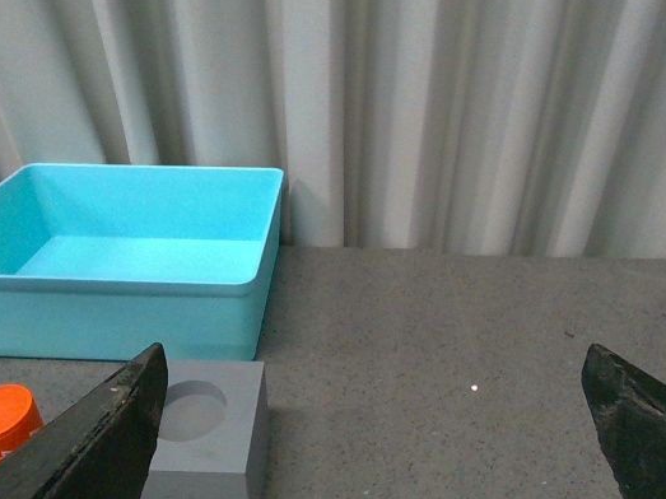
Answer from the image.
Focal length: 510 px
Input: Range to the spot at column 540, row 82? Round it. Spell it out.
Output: fifty-four centimetres
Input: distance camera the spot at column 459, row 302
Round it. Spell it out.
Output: fifty-six centimetres
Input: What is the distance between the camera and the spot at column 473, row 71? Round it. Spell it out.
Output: fifty-seven centimetres
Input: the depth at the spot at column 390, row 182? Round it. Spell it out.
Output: sixty-three centimetres
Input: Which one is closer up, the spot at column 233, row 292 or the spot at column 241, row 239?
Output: the spot at column 233, row 292
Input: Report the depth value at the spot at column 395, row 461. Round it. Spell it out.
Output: thirty-nine centimetres
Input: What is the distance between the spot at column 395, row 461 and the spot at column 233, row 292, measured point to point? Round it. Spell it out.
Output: eighteen centimetres
